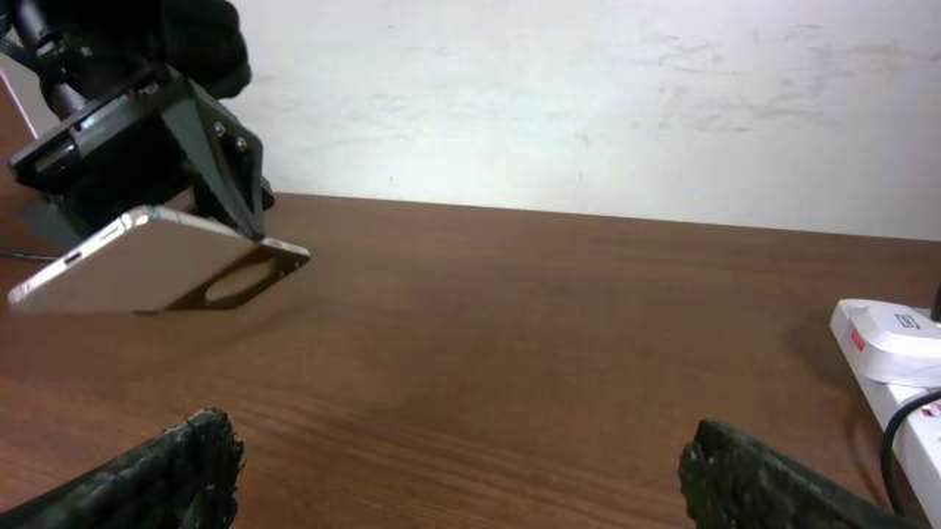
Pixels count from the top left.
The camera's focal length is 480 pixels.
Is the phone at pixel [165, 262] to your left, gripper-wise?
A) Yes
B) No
A
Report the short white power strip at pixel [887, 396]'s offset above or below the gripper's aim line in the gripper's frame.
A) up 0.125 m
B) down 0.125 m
B
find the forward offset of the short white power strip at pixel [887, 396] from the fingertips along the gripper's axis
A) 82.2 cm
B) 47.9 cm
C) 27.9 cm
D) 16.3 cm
D
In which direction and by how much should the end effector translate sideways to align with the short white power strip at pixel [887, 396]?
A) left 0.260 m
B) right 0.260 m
B
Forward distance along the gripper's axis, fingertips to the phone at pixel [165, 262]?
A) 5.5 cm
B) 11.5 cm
B
